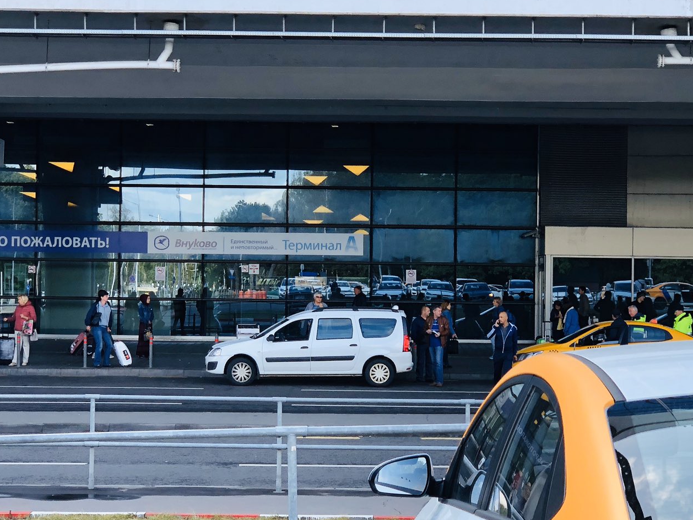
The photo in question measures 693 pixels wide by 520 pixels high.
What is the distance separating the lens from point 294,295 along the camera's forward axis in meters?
31.7

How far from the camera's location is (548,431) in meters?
2.85

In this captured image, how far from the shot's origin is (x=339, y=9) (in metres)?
19.9

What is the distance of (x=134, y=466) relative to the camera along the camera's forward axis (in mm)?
12070

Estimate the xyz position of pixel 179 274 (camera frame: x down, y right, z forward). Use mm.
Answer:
(410, -4877, 31874)

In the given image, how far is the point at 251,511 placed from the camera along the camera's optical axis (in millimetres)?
9464

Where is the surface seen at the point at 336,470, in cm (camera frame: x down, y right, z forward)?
(217, -10, 1124)

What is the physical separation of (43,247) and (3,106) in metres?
5.71

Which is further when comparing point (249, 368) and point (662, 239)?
point (662, 239)

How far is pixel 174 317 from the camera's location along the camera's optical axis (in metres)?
31.9

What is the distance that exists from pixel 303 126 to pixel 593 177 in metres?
8.57

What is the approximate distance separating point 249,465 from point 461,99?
13.2 m

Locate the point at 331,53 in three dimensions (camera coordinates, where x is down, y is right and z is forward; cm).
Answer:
(-408, -30, 2153)

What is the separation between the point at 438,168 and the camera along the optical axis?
3198cm

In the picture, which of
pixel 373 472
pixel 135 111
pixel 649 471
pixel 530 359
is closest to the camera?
pixel 649 471

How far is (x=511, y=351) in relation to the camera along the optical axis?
20562 millimetres

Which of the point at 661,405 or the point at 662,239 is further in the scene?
the point at 662,239

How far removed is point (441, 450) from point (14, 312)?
21.0 m

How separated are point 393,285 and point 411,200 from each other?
253 cm

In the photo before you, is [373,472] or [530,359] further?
[373,472]

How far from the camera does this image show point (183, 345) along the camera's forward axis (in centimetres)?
3093

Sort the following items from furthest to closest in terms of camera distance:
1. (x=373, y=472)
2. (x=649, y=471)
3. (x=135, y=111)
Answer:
(x=135, y=111) → (x=373, y=472) → (x=649, y=471)

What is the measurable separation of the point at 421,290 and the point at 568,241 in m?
4.46
